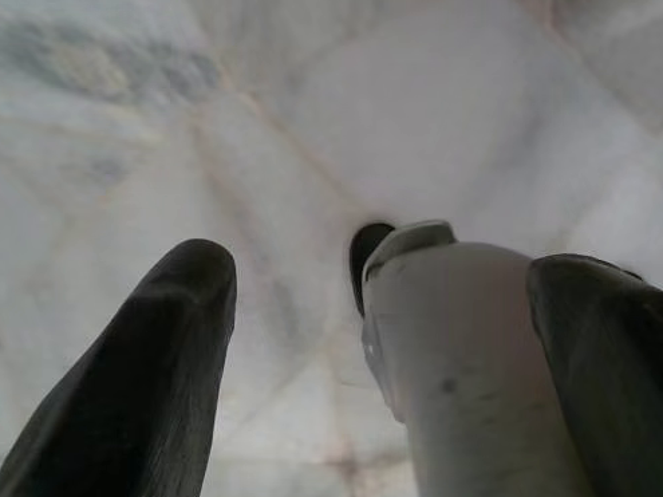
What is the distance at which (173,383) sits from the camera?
65 millimetres

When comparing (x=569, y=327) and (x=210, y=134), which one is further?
(x=210, y=134)

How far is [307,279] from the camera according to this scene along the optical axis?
62.3 cm

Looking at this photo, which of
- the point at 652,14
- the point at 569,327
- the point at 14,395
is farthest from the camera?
the point at 14,395

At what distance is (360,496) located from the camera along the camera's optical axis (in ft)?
2.10

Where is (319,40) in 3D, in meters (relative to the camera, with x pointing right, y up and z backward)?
(-0.014, 0.234, -0.605)

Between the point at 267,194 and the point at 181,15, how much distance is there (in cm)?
22.8

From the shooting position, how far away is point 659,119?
23.01 inches

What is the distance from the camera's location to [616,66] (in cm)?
58.4

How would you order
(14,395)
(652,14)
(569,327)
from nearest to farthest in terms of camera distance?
(569,327) → (652,14) → (14,395)

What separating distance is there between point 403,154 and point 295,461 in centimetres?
37.9

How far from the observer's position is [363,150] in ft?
2.00

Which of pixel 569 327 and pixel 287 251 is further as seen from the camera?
pixel 287 251

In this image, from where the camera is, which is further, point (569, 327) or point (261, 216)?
point (261, 216)

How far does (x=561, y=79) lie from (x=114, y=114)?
511mm

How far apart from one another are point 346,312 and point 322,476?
197 mm

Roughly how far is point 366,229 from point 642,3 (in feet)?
1.29

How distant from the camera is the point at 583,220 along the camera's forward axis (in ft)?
1.96

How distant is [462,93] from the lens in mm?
596

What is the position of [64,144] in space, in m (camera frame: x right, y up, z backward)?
(-0.313, 0.123, -0.638)

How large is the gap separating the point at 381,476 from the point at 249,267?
288 millimetres

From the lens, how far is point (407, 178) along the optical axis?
606 mm

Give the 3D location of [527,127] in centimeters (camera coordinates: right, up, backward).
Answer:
(21.8, 13.4, -59.4)
